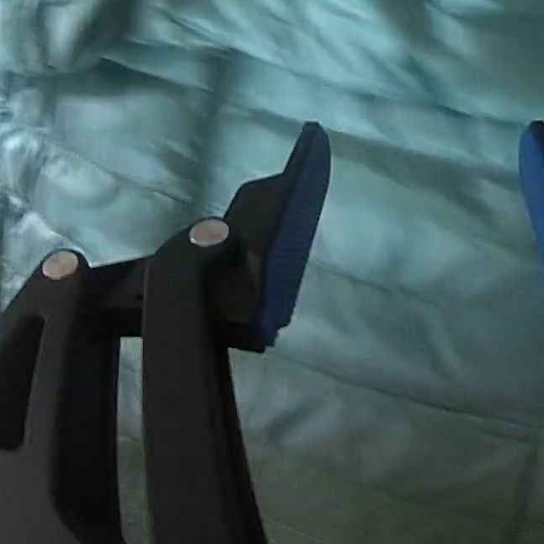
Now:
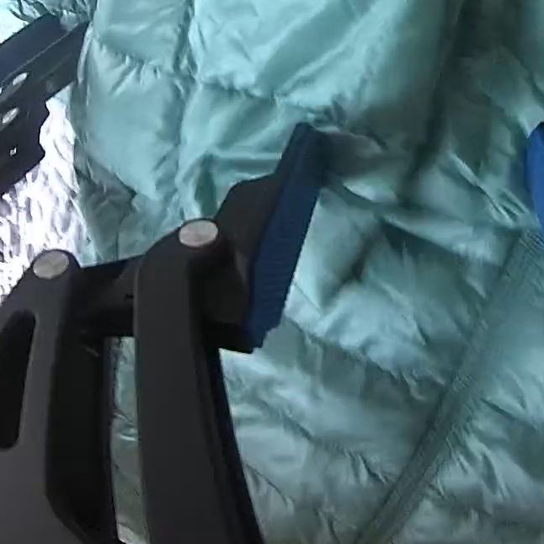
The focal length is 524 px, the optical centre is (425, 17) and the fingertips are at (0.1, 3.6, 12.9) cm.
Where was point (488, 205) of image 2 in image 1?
[185, 32]
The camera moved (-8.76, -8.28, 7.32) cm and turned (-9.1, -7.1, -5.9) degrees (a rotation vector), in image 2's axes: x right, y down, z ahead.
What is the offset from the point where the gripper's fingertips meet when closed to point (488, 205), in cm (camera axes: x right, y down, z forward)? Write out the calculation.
In image 1: (185, 32)
Lens distortion: significant, but it mostly cancels in the depth
Without the rotation = (185, 32) rotated by (9.1, 7.1, 5.9) degrees = (261, -71)
Parallax in y = -71 − 205 = -276 px
Pixels from centre = -71 − 17 = -88 px
Depth = (focal length × move down − pixels from centre × move ahead) ÷ parallax = (524 × (-8.28) − (-88) × 7.32) ÷ (-276) = (-4338.72 − (-644.16)) ÷ (-276) = -3694.56 ÷ (-276) = 13.4 cm
Right of the camera ≈ 1.7 cm
Down from the camera ≈ 5.1 cm
Offset = (right, down, depth) − fingertips = (1.7, 5.1, 13.4) − (0.1, 3.6, 12.9) = (1.6, 1.5, 0.5) cm
Between the fingers? maybe
